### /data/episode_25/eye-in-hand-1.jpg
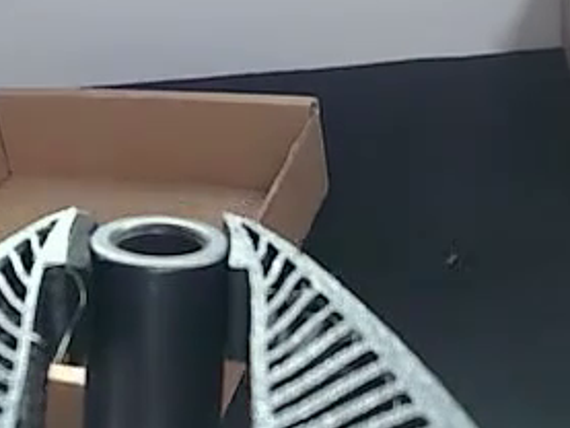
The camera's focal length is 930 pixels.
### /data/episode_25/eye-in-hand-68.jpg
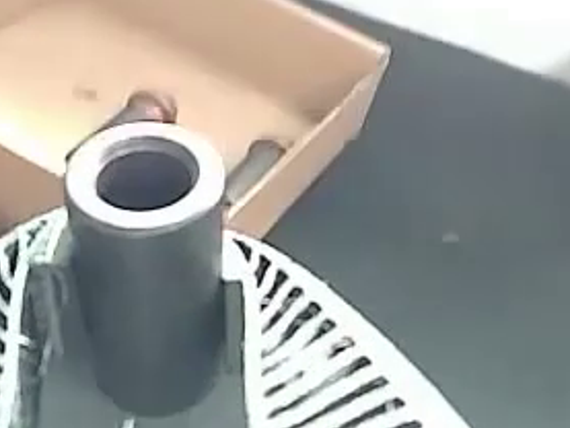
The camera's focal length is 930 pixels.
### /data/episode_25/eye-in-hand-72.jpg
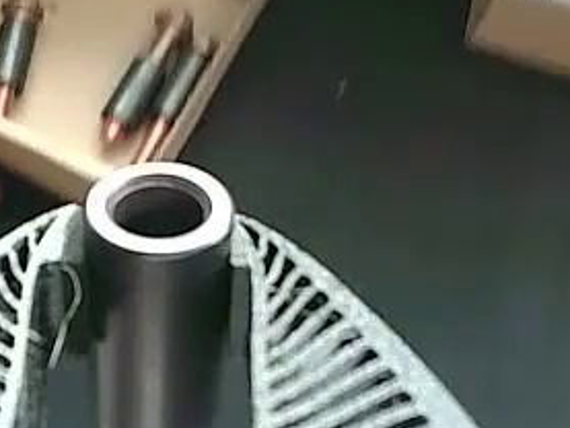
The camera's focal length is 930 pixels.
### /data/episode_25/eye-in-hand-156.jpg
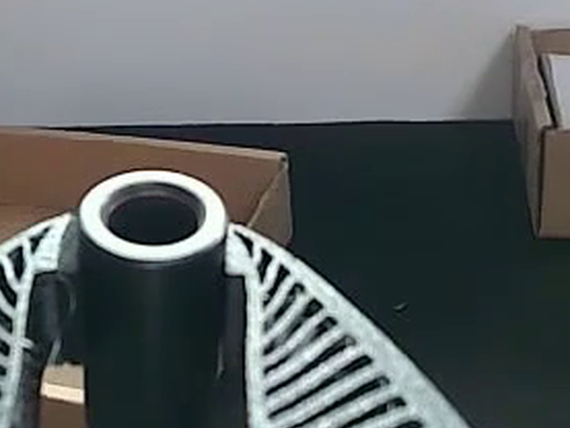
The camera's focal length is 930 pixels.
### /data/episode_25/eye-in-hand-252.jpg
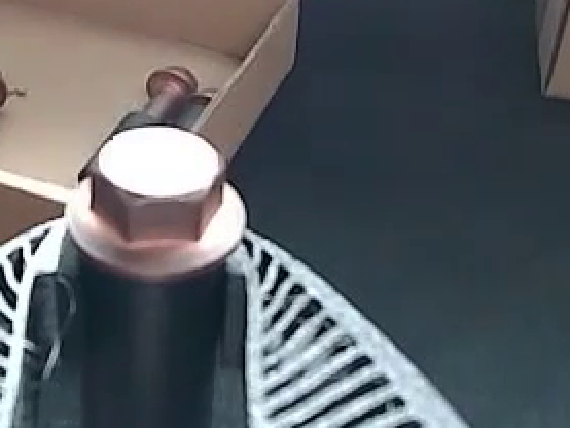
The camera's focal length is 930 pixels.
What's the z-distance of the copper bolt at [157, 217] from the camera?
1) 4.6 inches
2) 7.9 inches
1
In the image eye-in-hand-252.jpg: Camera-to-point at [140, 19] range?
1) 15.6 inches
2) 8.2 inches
1
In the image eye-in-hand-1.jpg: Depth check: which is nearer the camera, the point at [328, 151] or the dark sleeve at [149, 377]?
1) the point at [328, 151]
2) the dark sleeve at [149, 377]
2
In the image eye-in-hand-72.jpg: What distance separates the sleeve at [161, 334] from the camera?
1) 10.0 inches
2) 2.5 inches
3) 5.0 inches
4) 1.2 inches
3
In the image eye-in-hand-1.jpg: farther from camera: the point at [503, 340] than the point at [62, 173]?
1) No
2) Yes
1
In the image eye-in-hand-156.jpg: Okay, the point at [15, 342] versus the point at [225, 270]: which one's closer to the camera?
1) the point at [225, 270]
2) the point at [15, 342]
2
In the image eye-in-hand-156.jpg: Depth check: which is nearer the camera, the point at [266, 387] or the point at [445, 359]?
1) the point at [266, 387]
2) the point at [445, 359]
1
